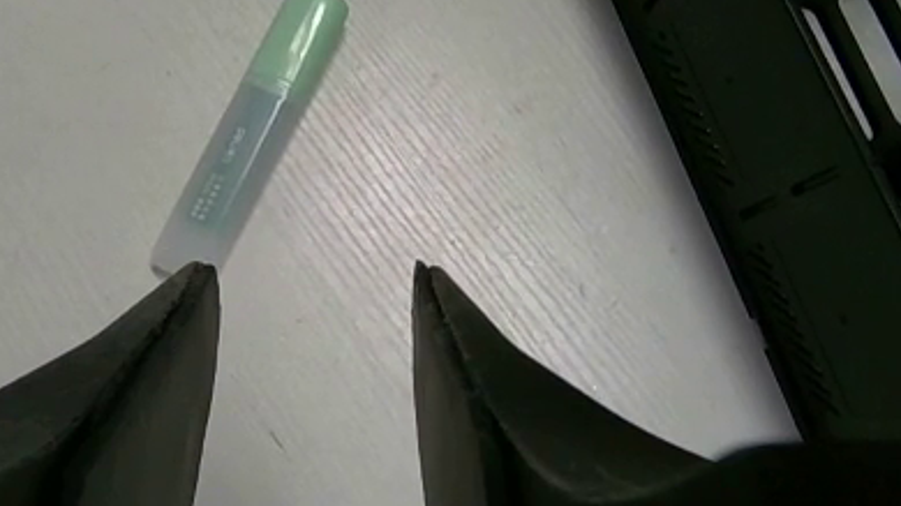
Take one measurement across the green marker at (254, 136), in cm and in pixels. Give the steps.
Physical size ~ 2.4 cm
Edge pixels: (223, 120), (282, 151)
Size in the image = sqrt((282 - 223)**2 + (151 - 120)**2) = 67 px
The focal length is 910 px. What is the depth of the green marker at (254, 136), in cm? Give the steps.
Distance = focal length * physical size / size in the image = 910 * 2.4 / 67 = 32.6 cm
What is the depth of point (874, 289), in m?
0.255
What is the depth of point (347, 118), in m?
0.341
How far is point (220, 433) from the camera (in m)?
0.312
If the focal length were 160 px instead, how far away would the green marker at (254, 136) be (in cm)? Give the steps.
Distance = focal length * physical size / size in the image = 160 * 2.4 / 67 = 5.7 cm
